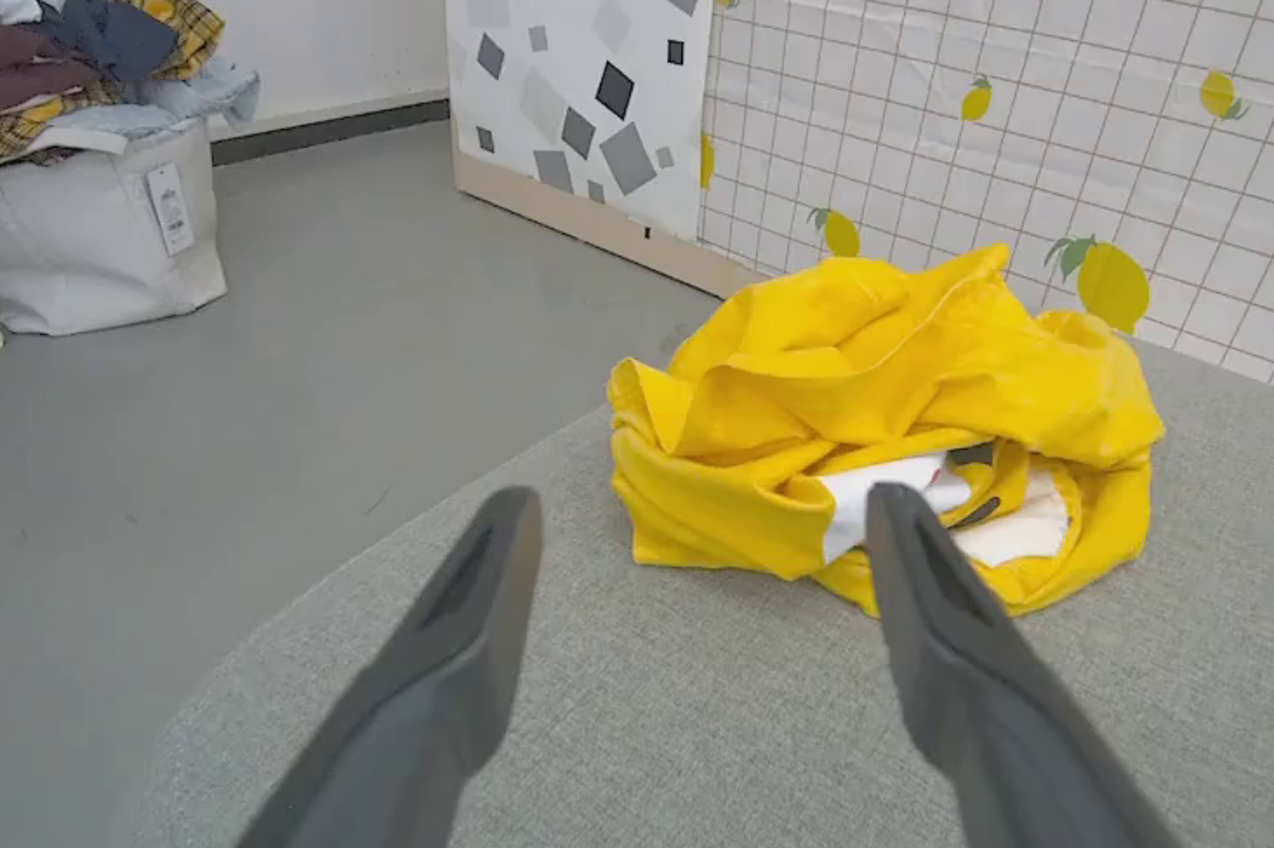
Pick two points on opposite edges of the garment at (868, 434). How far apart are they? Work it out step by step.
True span ≈ 20.7 cm
Opposite edges: (612, 445), (1161, 422)
Apparent span = √((1161 − 612)² + (445 − 422)²) = 549 px
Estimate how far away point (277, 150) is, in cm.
175.9
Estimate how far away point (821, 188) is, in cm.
111.7
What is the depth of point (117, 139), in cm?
99.5
